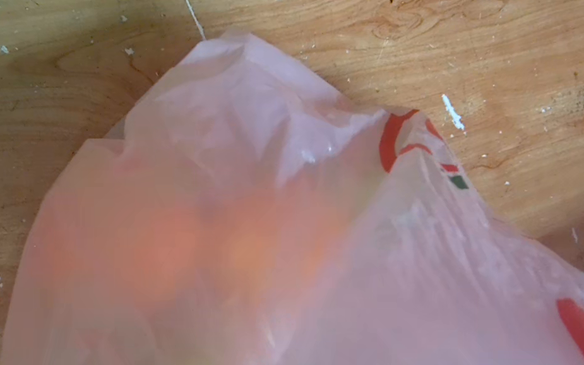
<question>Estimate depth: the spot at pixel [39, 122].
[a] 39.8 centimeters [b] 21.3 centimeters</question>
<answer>b</answer>
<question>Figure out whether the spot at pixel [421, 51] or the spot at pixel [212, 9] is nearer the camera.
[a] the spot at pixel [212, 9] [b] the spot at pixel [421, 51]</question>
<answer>a</answer>
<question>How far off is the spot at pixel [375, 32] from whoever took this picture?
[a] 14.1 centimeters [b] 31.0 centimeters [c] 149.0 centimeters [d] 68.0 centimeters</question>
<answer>b</answer>
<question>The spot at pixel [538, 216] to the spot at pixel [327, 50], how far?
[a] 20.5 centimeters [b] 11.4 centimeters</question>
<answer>a</answer>
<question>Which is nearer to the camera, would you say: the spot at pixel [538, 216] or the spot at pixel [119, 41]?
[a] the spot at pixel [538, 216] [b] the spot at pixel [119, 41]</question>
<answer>b</answer>
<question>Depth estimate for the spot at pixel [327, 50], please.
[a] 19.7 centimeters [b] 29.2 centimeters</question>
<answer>b</answer>
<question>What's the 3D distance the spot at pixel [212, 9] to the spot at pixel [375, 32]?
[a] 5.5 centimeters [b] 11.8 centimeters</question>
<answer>b</answer>
